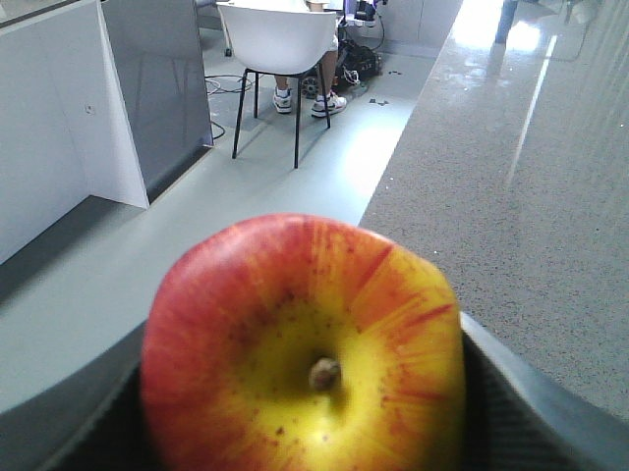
> Assess if the spot at (x=39, y=320) is at a larger distance from the camera than the spot at (x=567, y=395). True or false?
True
> Is it the case that the spot at (x=213, y=143) lies farther from the camera than the spot at (x=322, y=285)? True or false?
True
> Give the depth of the spot at (x=466, y=379) relative to the camera.
9.7 cm
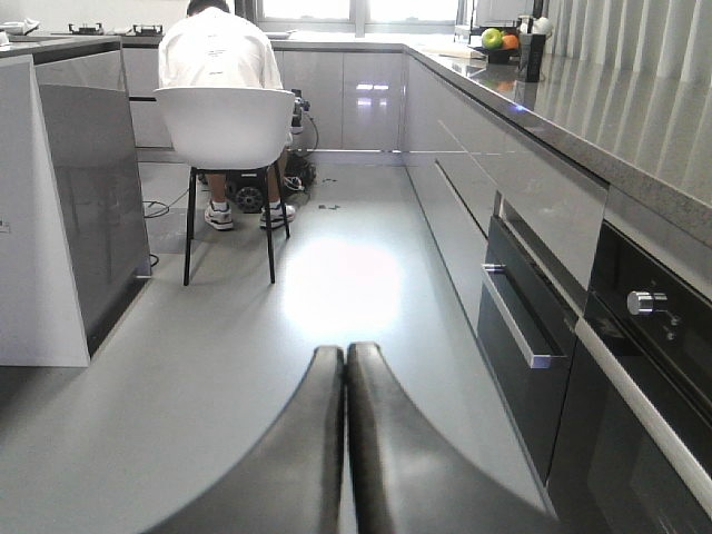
> Assess if the spot at (x=161, y=405) is at a larger distance from the camera than the spot at (x=239, y=210). True or false?
False
> Is it the case that the spot at (x=55, y=361) lies farther from the camera than the spot at (x=456, y=240)? True or false?
False
> Give the depth of the spot at (x=441, y=227) relative to the camera.
238.6 cm
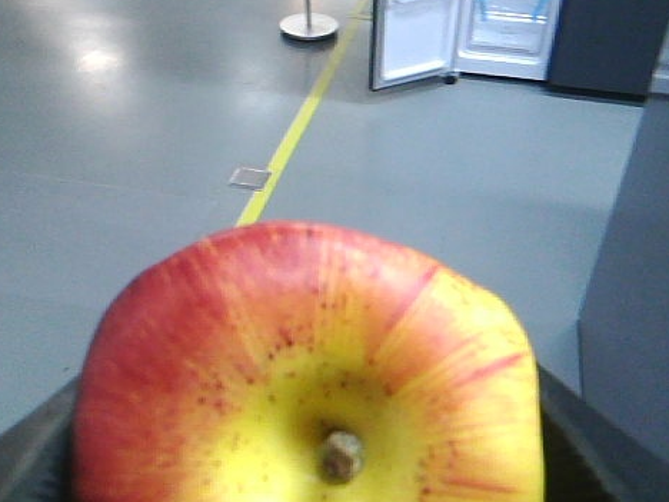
> Assess if the spot at (x=313, y=87) is at a larger distance from the camera than the spot at (x=55, y=193). True or false?
True
> Is it the case that the spot at (x=593, y=149) lies farther from the camera than the spot at (x=353, y=454)? True or false?
True
> Give the depth of the spot at (x=533, y=402) relative to the camera.
9.4 cm
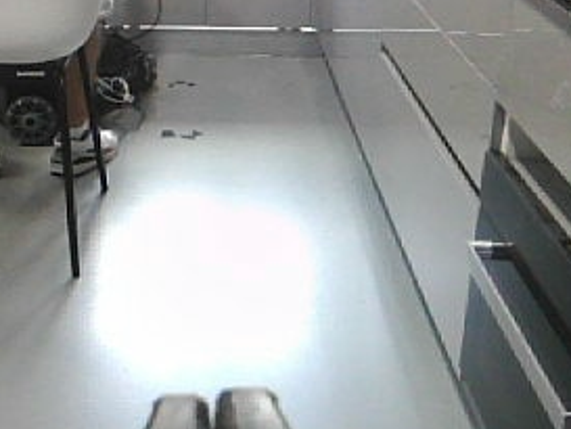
> Assess if the spot at (x=291, y=61) is at a larger distance from the camera than the spot at (x=350, y=26). True or false?
True
> Is it the case that the spot at (x=40, y=404) lies farther from the camera than the spot at (x=346, y=91)? True or false?
False
> Give the depth of the spot at (x=285, y=398) relative to the camera.
181.0 cm
